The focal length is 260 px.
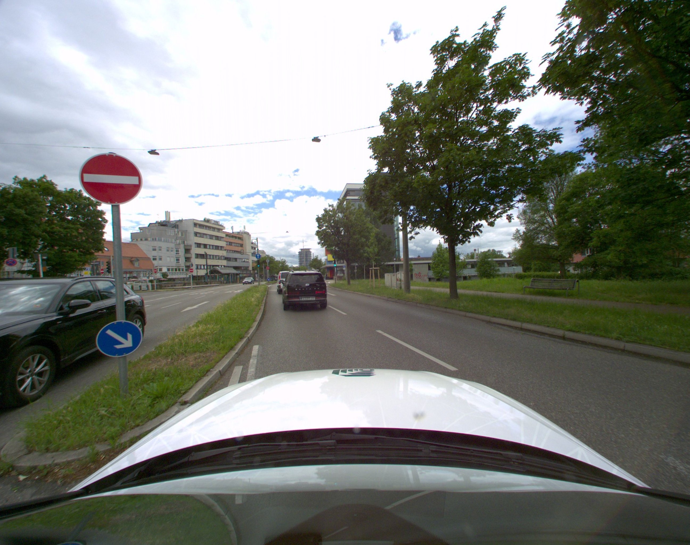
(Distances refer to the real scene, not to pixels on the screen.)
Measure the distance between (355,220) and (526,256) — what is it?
105 ft

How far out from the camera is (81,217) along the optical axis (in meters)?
25.8

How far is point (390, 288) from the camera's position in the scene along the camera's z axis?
1769 centimetres

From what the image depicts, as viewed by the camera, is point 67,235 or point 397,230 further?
point 67,235

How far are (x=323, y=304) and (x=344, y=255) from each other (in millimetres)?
16072

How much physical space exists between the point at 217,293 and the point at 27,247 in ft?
48.3

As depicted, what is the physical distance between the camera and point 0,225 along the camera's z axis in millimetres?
19465

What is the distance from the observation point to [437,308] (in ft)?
33.3

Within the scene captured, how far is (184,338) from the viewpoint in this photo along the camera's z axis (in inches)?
203

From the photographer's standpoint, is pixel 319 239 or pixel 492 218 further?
pixel 319 239

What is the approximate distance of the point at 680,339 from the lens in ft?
14.8

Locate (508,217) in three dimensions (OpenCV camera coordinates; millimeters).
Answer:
(7680, -2544, 12510)

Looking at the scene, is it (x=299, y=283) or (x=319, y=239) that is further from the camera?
(x=319, y=239)

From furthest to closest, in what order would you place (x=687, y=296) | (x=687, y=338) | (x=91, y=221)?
(x=91, y=221)
(x=687, y=296)
(x=687, y=338)

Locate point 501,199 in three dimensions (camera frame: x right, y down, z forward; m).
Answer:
(5.19, -2.39, 8.83)

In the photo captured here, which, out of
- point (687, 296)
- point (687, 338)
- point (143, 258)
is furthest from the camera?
point (143, 258)

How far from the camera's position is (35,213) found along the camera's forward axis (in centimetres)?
2123

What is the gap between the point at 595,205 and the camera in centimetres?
612

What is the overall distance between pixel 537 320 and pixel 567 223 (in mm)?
29339

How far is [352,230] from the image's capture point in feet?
83.3

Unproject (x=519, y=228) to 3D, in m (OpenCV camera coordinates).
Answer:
(26.34, -6.48, 40.05)

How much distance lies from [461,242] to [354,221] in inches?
666

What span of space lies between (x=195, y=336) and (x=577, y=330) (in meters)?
8.32
